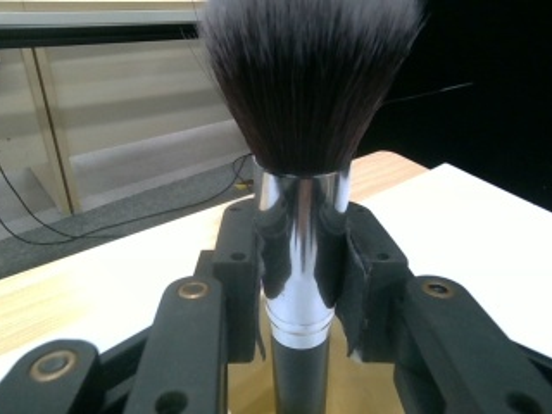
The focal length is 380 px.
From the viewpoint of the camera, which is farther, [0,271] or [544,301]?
[0,271]

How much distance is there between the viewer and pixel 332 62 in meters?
0.06

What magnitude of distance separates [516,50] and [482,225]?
665 millimetres

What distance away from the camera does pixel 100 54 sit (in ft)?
3.91

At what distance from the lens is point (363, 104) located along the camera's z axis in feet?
0.23

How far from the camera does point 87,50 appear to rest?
116.1 centimetres

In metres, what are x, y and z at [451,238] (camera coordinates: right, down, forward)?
(0.188, 0.034, 0.410)

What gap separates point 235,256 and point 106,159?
63.20 inches

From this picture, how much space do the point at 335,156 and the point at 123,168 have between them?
5.436ft

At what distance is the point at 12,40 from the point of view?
70.0 cm

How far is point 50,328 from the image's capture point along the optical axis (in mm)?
282

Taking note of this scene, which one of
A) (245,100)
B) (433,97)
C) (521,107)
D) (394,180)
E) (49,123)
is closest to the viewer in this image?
(245,100)

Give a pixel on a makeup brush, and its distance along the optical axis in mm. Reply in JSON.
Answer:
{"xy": [306, 163], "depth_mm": 75}

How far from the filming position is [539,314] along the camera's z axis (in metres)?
0.33

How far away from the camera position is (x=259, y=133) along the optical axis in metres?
0.07

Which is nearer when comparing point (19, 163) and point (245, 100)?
point (245, 100)

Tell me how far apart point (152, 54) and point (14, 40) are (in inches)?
25.62

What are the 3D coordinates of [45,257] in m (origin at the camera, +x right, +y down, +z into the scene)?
(-0.783, 0.173, 1.231)
